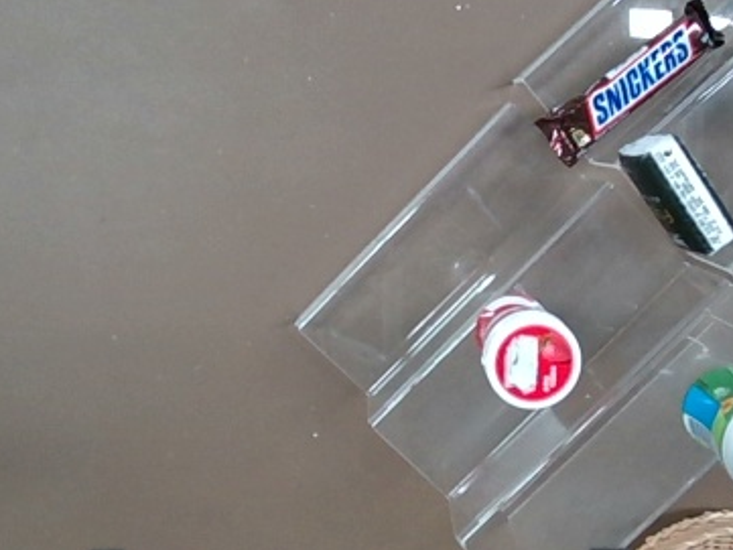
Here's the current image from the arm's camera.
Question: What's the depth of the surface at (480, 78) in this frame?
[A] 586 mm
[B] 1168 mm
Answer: A

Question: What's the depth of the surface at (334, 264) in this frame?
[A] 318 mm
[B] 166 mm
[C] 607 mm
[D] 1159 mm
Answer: C

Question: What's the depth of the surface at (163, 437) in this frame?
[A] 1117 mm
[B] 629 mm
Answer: B

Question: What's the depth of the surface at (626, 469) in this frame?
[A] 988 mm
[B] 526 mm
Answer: B

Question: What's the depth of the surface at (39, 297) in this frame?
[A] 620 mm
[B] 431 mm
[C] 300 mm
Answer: A

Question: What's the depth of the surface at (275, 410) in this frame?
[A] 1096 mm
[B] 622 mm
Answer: B

